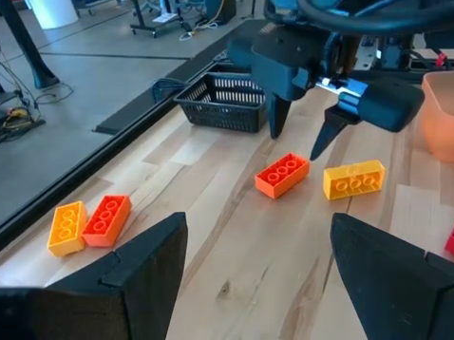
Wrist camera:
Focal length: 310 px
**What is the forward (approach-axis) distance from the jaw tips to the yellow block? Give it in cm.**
22.4

